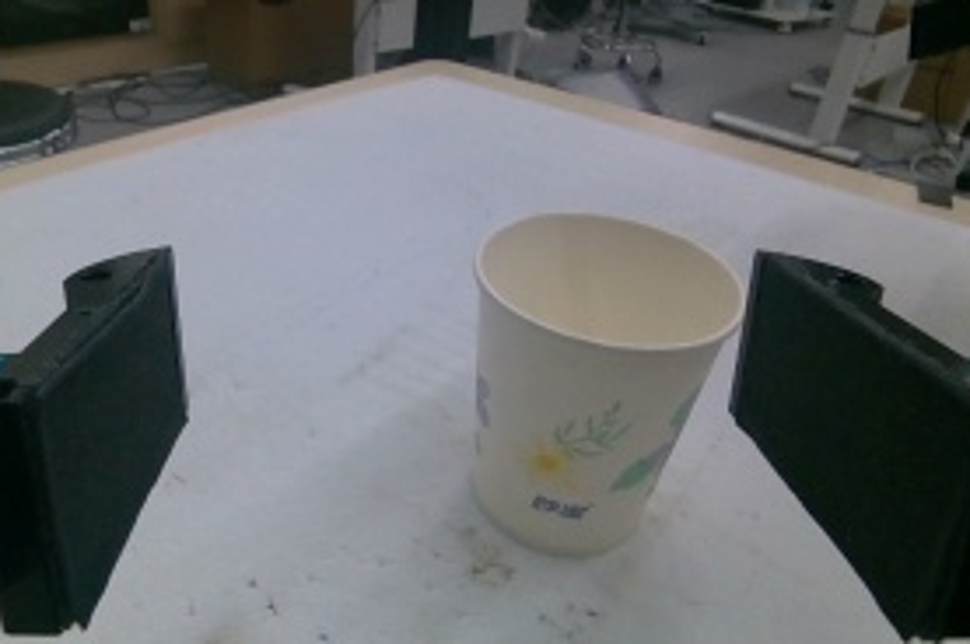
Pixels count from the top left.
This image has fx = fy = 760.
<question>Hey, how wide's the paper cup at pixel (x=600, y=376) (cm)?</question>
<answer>5.7 cm</answer>
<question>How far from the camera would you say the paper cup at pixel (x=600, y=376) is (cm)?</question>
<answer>17.7 cm</answer>
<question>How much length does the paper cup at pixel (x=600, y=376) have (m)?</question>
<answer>0.097 m</answer>
